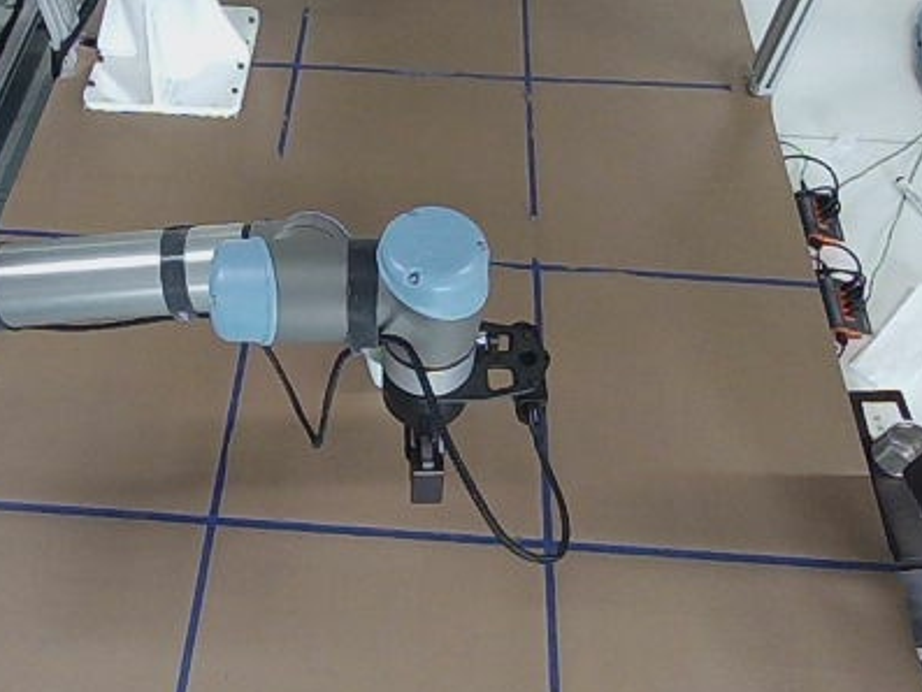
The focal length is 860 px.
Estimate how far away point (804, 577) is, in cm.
98.4
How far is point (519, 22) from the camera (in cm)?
155.1
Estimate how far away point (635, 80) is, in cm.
145.8
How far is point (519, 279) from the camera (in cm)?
122.5
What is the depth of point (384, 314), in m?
0.59
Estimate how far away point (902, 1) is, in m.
1.75
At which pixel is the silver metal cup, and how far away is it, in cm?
(895, 447), 108.4 cm
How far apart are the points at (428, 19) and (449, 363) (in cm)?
107.5
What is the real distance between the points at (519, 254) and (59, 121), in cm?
77.3
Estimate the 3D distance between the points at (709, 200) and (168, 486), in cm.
88.7
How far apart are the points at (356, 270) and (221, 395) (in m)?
0.58
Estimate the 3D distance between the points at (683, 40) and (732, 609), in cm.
98.4
